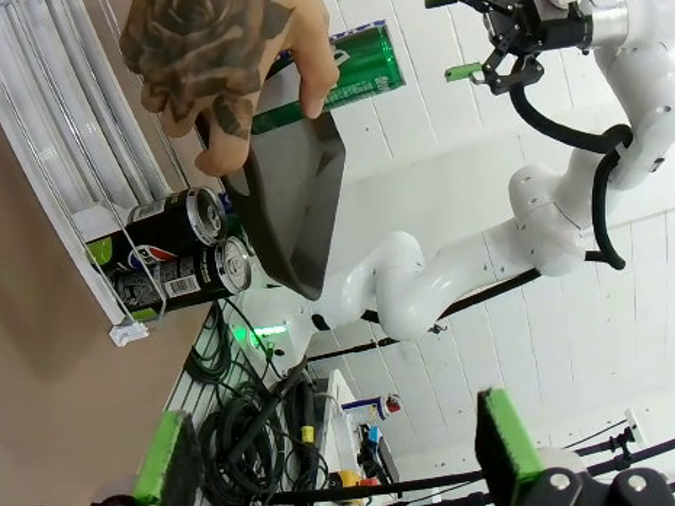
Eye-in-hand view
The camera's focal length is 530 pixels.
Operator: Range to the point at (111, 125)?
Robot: 0.56 m
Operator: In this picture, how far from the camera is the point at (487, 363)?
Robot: 2.47 m
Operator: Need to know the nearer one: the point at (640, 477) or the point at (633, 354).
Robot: the point at (640, 477)
